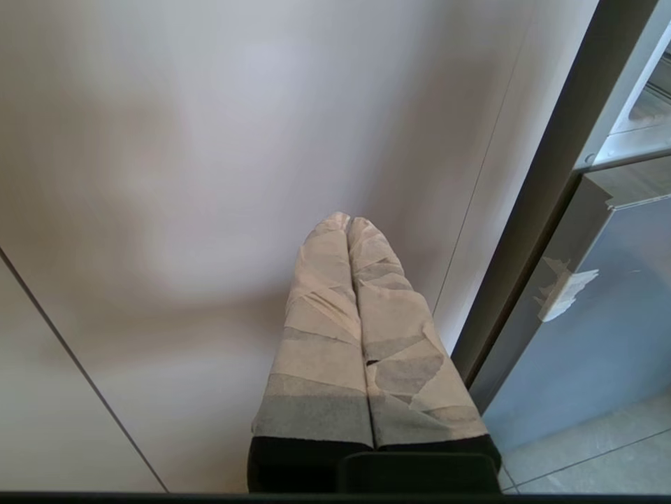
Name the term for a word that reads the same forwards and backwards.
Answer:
A palindrome
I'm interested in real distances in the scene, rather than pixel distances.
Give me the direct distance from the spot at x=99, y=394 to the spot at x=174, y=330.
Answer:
14.4 cm
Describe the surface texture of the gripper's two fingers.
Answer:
They are covered in overlapping, wrinkled strips of beige tape.
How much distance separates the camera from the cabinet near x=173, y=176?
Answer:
37.1 cm
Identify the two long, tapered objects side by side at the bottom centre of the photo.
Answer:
They are the fingers of the gripper.
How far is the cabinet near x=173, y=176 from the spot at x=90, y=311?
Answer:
18.0 cm
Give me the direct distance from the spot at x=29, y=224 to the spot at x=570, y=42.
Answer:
49.4 cm
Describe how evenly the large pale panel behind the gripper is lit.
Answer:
It is unevenly lit, with a brighter area near the middle and soft shadows around it.
